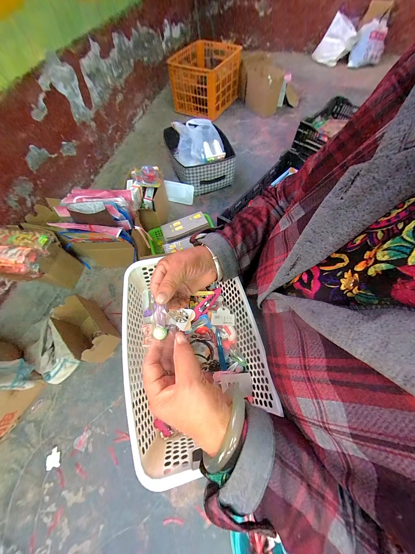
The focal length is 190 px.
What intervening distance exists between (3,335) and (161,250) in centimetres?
75.6

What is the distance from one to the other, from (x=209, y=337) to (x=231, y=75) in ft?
6.26

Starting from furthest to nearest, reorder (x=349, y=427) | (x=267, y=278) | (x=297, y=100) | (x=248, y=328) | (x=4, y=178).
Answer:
(x=297, y=100), (x=4, y=178), (x=248, y=328), (x=267, y=278), (x=349, y=427)

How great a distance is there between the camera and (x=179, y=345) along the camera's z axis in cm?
20.4

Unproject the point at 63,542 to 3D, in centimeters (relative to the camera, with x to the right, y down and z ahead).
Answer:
(-41.1, 75.8, 52.9)

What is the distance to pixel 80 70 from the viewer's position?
105.2 cm

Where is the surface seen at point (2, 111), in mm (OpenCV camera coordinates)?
(-816, -659, 739)

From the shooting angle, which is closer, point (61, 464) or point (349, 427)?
point (349, 427)

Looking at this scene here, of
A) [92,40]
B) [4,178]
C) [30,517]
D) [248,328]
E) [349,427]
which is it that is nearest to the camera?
[349,427]

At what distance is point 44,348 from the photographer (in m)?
0.71

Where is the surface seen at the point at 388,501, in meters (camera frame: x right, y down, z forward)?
(0.127, 0.157, 0.130)

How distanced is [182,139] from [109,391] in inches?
51.29

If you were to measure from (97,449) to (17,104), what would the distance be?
55.10 inches

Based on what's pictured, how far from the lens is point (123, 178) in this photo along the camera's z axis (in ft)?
4.25

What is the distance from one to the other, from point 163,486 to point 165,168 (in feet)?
4.64

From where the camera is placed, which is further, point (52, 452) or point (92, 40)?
point (92, 40)

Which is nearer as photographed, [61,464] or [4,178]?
[61,464]

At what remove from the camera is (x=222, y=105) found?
147.6cm

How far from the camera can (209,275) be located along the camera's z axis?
28.5 centimetres

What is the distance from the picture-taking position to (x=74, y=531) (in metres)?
0.54

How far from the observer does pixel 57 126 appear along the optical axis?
0.97 metres

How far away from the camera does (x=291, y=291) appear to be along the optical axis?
0.22 metres

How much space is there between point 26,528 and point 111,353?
50.3 centimetres
